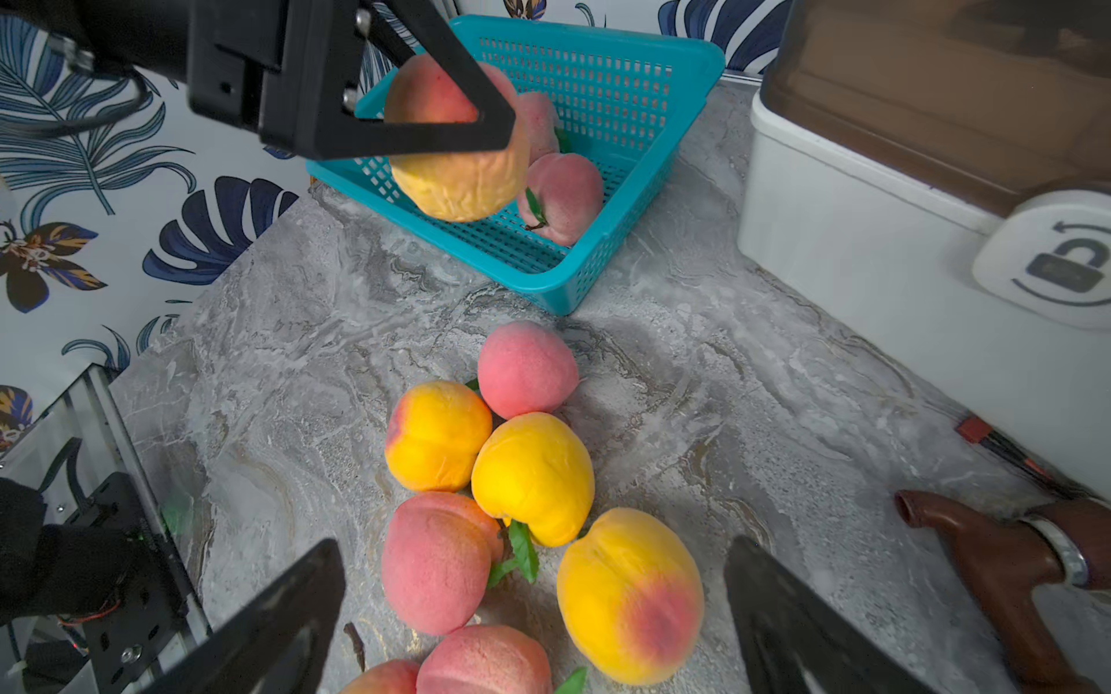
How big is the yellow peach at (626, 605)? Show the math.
Physical span ~ 7.5 cm
Opposite edges: (581, 651), (685, 547)
Span in pixels = sqrt((685 - 581)**2 + (651 - 547)**2) = 147 px
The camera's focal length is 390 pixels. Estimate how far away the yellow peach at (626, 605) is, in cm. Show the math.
Distance = focal length * physical span / span in pixels = 390 * 7.5 / 147 = 19.9 cm
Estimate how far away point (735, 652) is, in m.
0.232
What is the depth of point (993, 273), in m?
0.172
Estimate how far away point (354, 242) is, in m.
0.499
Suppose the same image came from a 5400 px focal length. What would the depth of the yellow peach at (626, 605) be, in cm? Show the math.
Distance = focal length * physical span / span in pixels = 5400 * 7.5 / 147 = 275.5 cm
